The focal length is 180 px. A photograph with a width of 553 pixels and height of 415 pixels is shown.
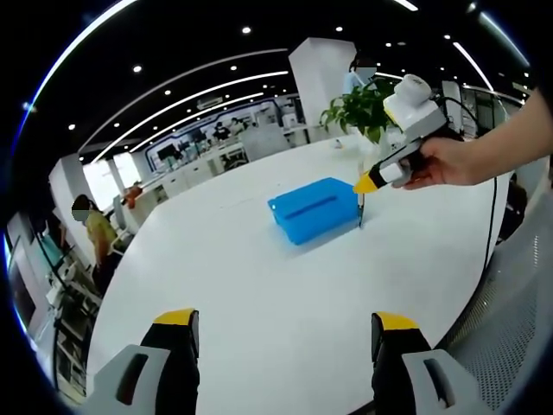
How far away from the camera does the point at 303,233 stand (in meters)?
0.32

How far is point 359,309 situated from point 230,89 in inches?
227.05

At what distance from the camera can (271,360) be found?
0.17 metres

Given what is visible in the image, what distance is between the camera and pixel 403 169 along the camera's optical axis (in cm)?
19.1

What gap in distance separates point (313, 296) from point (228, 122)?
18.567ft

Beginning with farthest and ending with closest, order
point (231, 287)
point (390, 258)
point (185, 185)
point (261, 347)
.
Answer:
point (185, 185) → point (231, 287) → point (390, 258) → point (261, 347)

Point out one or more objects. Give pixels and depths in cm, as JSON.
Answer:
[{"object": "bench", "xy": [259, 286], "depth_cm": 27.0}]

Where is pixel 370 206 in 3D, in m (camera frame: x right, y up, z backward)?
(0.184, 0.039, -0.372)

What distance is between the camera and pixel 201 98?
3.98 metres

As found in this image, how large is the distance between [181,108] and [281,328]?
606.1 centimetres

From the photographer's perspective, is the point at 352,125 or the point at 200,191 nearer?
the point at 352,125

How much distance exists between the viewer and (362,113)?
0.57 meters

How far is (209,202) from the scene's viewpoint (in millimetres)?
657

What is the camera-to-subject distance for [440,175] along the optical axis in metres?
0.18

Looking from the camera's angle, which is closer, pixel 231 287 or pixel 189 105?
pixel 231 287

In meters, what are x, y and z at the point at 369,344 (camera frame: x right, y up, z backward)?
(0.091, -0.133, -0.155)

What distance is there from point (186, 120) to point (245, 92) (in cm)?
199.1

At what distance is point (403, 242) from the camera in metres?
0.26
